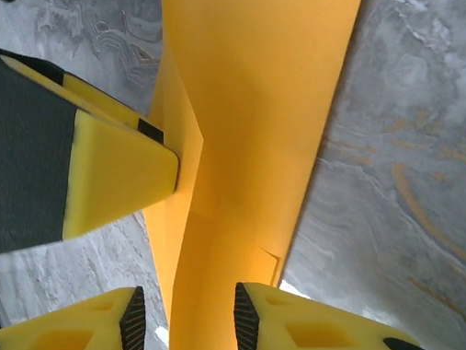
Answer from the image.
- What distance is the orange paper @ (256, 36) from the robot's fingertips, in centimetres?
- 9.2 centimetres
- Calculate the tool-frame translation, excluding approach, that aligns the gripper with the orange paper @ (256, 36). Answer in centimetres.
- right: 2.5 centimetres and up: 5.9 centimetres
